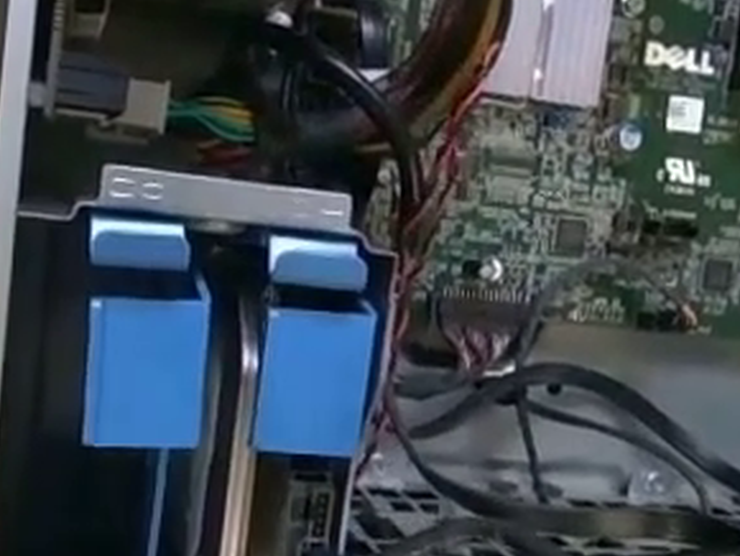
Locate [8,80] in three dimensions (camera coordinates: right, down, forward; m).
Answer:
(-0.054, -0.030, 0.146)

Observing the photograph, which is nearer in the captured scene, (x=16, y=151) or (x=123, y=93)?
(x=16, y=151)

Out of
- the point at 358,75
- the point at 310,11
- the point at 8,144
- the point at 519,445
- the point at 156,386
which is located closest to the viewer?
the point at 8,144

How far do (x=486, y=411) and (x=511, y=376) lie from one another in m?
0.020

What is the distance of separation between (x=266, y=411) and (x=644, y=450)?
9.09 inches

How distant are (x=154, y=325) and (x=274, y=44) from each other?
112 mm

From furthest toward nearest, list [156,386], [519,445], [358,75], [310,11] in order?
[519,445]
[310,11]
[358,75]
[156,386]

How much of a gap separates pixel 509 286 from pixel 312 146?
10.3 cm

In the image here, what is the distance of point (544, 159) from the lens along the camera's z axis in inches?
13.29

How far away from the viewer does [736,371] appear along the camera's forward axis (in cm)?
38.5

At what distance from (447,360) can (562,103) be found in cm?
9.1

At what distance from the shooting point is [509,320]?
1.101 ft

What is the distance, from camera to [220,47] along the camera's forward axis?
295mm

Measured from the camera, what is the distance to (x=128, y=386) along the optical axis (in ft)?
0.552

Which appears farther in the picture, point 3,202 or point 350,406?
point 350,406

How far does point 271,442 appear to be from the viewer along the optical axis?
0.177m

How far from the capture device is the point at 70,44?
0.618 feet

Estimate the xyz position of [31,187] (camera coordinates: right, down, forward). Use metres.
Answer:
(-0.062, -0.017, 0.182)

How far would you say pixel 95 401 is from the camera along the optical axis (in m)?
0.167

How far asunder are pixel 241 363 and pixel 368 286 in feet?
0.087

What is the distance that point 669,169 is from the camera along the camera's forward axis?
353 millimetres

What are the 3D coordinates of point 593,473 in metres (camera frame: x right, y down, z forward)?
(0.079, 0.070, 0.370)

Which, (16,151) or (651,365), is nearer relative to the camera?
(16,151)
